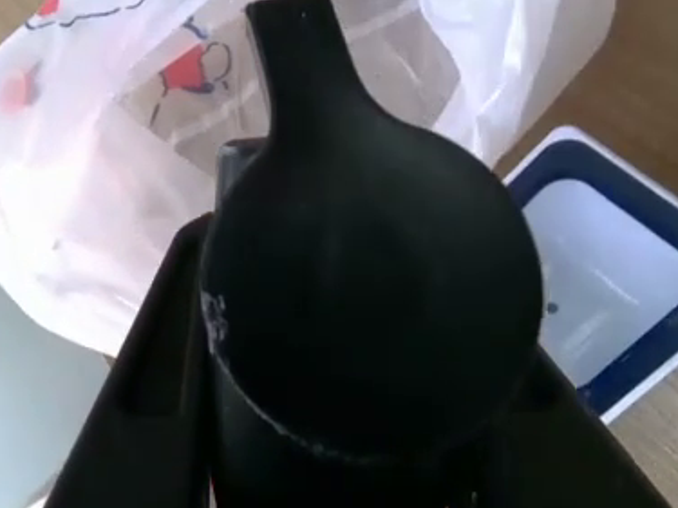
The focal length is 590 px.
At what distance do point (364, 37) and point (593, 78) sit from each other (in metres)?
0.13

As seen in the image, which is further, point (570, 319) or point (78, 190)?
point (78, 190)

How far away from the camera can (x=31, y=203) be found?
11.04 inches

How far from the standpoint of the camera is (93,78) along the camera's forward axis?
27.8 centimetres

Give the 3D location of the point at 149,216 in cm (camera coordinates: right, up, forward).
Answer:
(-11.0, 2.2, 33.2)

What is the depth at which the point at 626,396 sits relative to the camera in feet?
0.72

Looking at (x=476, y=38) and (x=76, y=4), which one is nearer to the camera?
(x=76, y=4)

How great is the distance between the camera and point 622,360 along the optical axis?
224mm

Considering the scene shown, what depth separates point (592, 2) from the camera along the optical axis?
30.2cm

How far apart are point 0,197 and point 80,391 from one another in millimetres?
1076

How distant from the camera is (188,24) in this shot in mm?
328

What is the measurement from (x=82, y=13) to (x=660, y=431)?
302 millimetres

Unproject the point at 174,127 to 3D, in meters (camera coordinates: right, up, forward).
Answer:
(-0.106, 0.082, 0.371)

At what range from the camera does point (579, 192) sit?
9.52 inches

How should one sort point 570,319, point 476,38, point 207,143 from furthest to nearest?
point 207,143
point 476,38
point 570,319

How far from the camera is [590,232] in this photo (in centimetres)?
23.7

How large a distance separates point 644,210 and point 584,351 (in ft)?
0.18

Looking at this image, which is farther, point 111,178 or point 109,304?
point 111,178

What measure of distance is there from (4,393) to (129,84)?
1206mm

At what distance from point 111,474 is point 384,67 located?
321 mm

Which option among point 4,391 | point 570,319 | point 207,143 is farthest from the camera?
point 4,391

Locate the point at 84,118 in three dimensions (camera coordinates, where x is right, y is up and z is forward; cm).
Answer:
(-13.4, 7.2, 29.8)

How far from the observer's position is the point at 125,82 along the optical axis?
0.31 m
